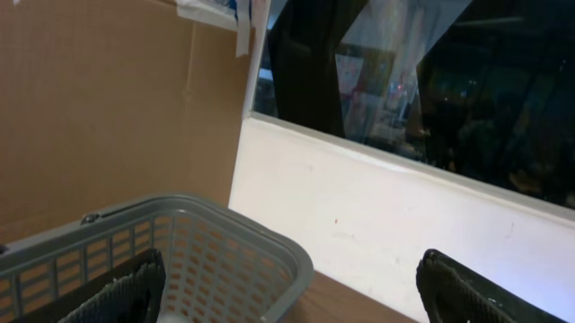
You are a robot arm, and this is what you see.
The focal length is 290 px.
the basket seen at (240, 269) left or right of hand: left
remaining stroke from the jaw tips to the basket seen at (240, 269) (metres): 0.278
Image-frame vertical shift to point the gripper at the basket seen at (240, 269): down
